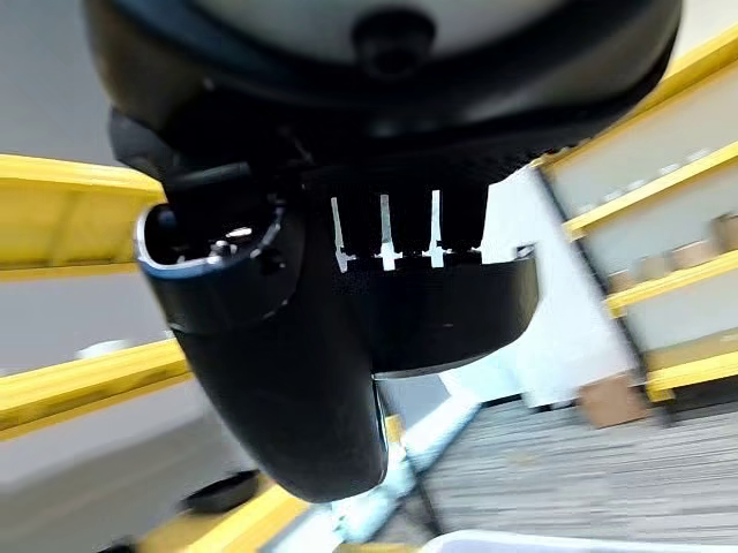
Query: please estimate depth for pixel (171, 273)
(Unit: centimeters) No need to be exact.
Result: 7
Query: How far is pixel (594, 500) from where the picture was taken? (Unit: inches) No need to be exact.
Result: 49
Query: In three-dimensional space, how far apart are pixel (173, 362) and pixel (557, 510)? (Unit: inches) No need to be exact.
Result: 55
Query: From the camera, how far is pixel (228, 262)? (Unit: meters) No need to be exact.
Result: 0.06
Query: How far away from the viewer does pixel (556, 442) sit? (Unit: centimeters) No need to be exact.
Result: 180
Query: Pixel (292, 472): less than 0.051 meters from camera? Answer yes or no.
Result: No.
